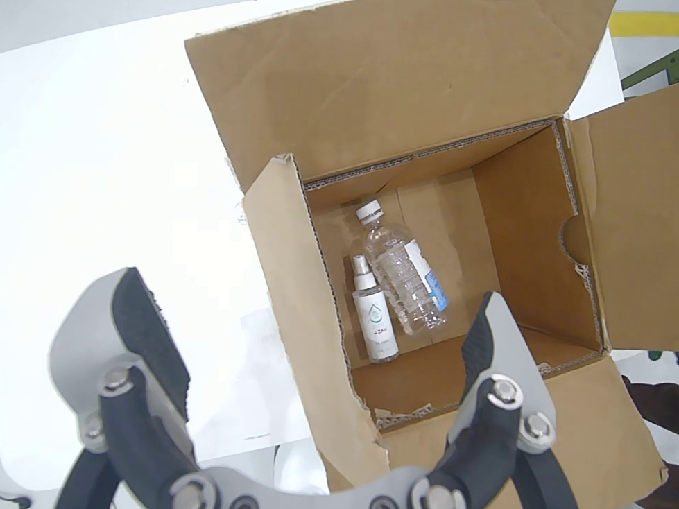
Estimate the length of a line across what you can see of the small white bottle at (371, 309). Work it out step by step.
True size ≈ 13.9 cm
Edge pixels: (358, 254), (385, 361)
Size in pixels = sqrt((385 - 358)^2 + (361 - 254)^2) = 110 px
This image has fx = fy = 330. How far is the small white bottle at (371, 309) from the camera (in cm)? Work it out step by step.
Distance = focal length * true size / size in pixels = 330 * 13.9 / 110 = 41.7 cm
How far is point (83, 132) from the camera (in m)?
0.413
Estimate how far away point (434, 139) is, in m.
0.283
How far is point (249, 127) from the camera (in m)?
0.232
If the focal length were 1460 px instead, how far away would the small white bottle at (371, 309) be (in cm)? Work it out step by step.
Distance = focal length * true size / size in pixels = 1460 * 13.9 / 110 = 184.5 cm
